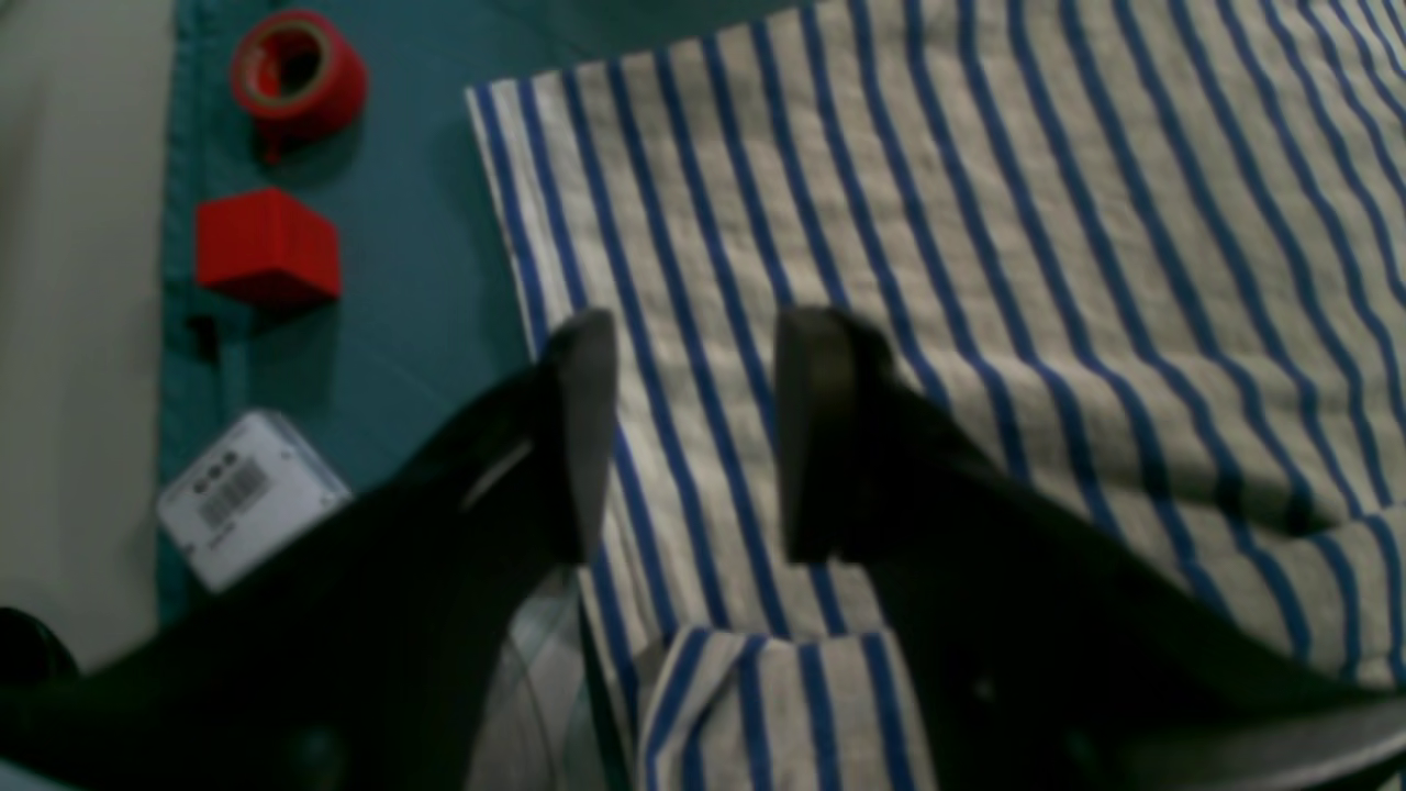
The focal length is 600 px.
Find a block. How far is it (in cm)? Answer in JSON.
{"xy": [266, 243], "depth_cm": 20.1}
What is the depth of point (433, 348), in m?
0.220
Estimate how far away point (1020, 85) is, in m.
0.211
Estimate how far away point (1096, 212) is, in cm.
20.0
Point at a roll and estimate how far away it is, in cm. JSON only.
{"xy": [297, 73], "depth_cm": 24.8}
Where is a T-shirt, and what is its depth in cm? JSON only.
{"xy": [989, 220], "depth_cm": 20.4}
